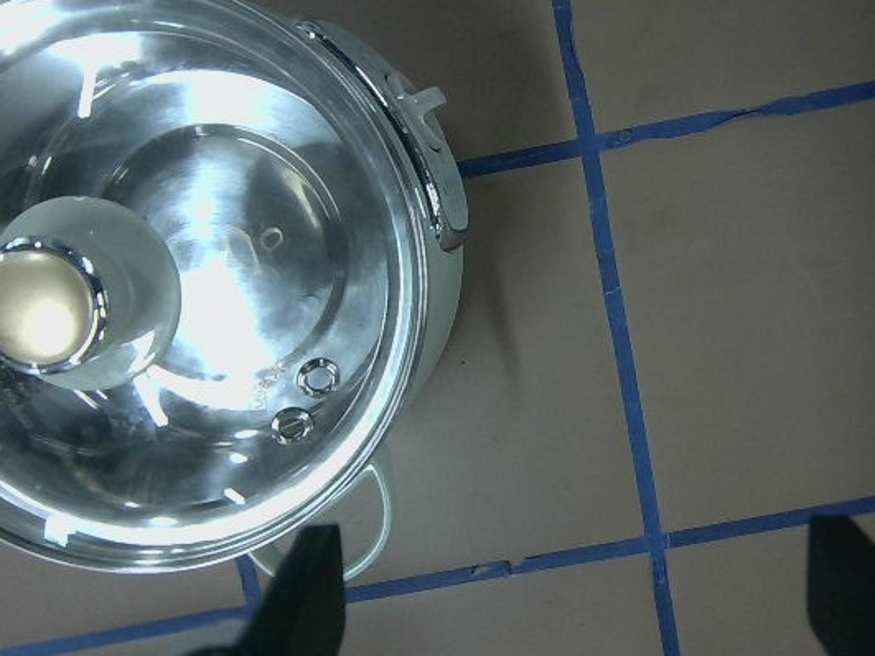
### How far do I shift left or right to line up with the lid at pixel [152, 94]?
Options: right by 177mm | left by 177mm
left by 177mm

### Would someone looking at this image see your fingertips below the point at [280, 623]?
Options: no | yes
no

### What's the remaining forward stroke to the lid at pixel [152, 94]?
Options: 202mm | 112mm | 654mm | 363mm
202mm

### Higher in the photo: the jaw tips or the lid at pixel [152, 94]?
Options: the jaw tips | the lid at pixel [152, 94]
the lid at pixel [152, 94]

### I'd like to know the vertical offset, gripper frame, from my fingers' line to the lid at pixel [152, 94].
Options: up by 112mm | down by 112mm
up by 112mm

